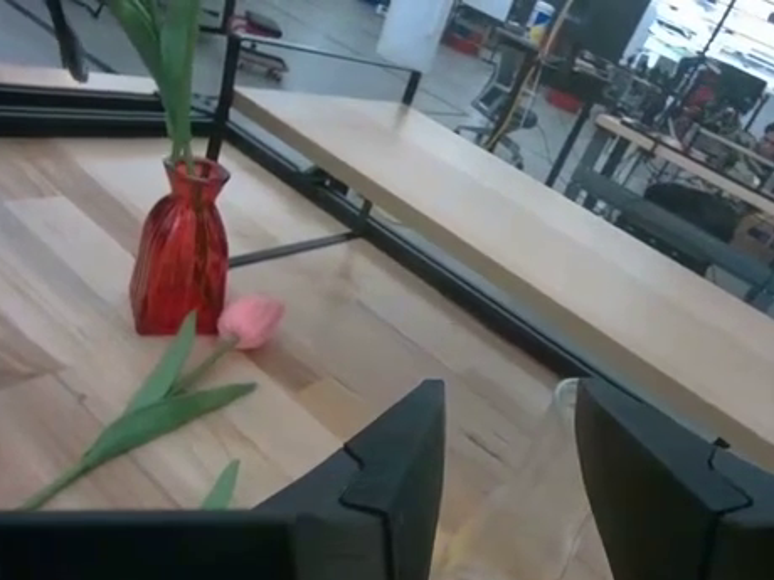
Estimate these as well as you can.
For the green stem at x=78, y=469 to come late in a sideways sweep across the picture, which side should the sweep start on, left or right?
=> Right.
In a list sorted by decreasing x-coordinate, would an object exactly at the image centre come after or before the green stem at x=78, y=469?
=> Before.
